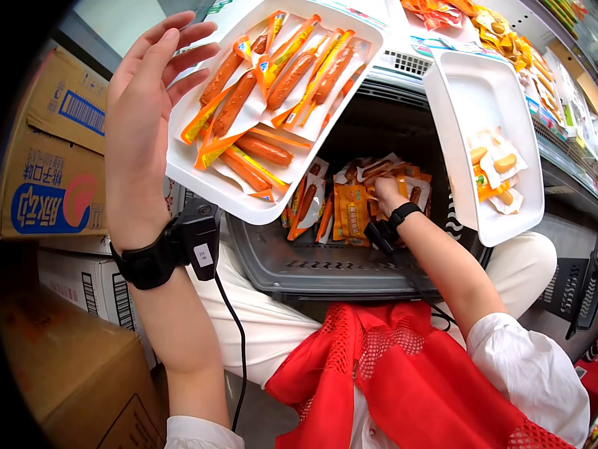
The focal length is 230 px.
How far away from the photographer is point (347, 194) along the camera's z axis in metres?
0.591

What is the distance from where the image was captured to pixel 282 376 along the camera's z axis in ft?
0.975

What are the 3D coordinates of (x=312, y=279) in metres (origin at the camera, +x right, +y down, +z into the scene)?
(0.020, 0.084, 0.342)

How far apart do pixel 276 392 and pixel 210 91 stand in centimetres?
46.3

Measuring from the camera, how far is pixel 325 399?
19.8cm

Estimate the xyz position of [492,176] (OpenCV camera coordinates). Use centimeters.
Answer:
(33.1, -9.4, 29.0)

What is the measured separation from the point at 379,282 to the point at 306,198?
35.3 centimetres

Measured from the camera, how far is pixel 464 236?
0.391 m

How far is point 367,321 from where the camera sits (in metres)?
0.348

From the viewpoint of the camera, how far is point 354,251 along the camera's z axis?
24.97 inches

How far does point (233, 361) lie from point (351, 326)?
0.178m

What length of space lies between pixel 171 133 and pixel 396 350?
0.427 m

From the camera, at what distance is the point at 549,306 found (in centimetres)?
54.1

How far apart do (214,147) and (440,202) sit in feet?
1.648

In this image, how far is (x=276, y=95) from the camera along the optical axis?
0.923 ft

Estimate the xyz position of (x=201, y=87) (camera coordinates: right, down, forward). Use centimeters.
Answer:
(-15.2, -20.0, 27.4)

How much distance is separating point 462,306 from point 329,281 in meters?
0.198

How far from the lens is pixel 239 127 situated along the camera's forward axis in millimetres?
291
